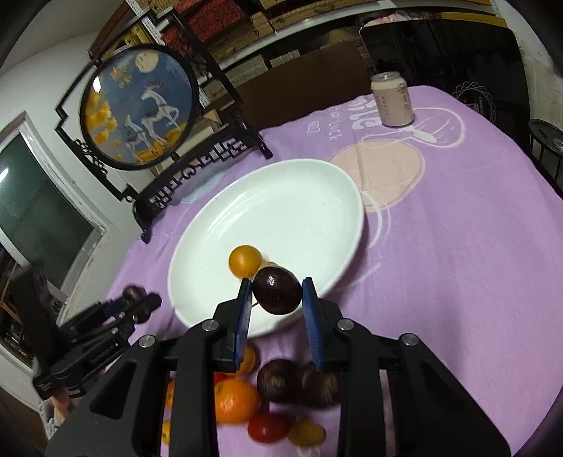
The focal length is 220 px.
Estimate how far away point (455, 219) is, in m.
0.156
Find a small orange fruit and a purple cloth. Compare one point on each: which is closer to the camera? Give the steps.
Small orange fruit: pixel (244, 259), depth ≈ 21.2 cm
Purple cloth: pixel (457, 246), depth ≈ 14.1 cm
Compare the depths: 14.1 < 21.2
Closer: purple cloth
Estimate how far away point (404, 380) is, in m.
0.049
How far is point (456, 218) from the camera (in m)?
0.156
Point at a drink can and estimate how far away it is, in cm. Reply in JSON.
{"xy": [391, 100], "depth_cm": 27.0}
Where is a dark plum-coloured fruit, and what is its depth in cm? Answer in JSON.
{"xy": [277, 290], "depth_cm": 11.5}
